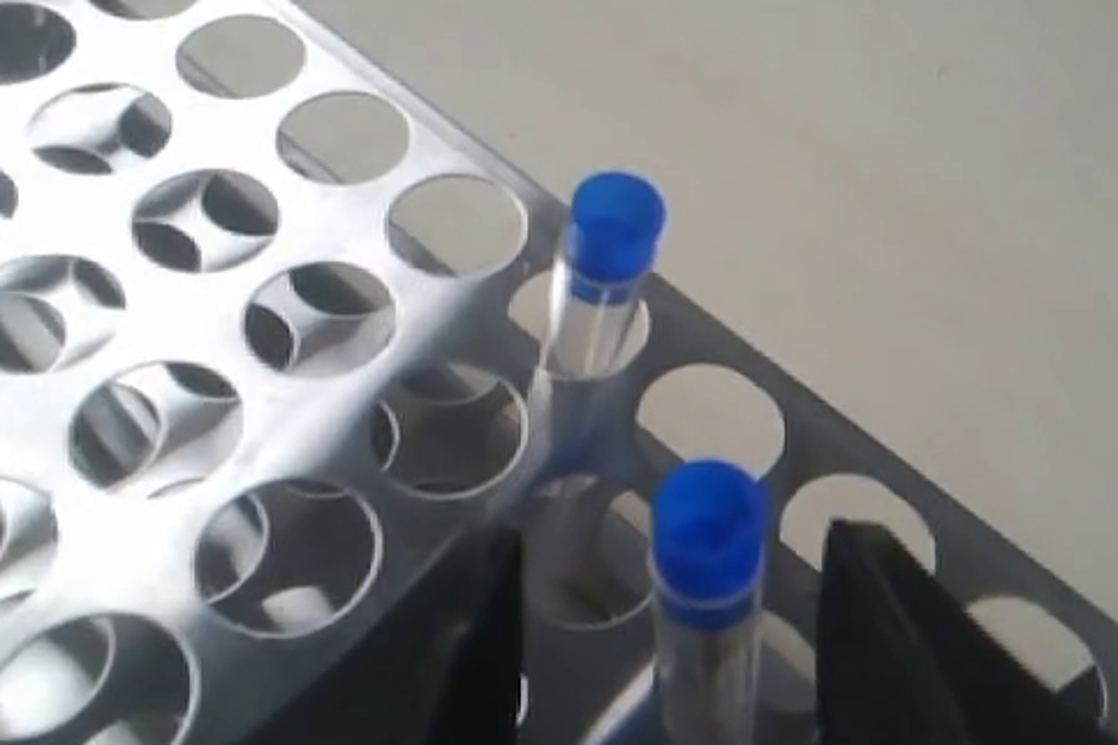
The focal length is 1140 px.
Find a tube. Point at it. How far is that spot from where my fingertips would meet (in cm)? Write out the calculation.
Where the fingertips would meet: at (676, 602), depth: about 12.0 cm
Tube: at (709, 554), depth: about 11.6 cm
Forward = object depth - fingertip depth = 11.6 - 12.0 = -0.4 cm
Right of the fingertips: about 0.3 cm
Down from the fingertips: about -0.6 cm
Straight-line distance = sqrt(forward^2 + right^2 + down^2) = sqrt((-0.4)^2 + 0.3^2 + (-0.6)^2) = 0.8 cm
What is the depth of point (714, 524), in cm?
11.6
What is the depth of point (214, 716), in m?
0.129
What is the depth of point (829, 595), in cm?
11.3
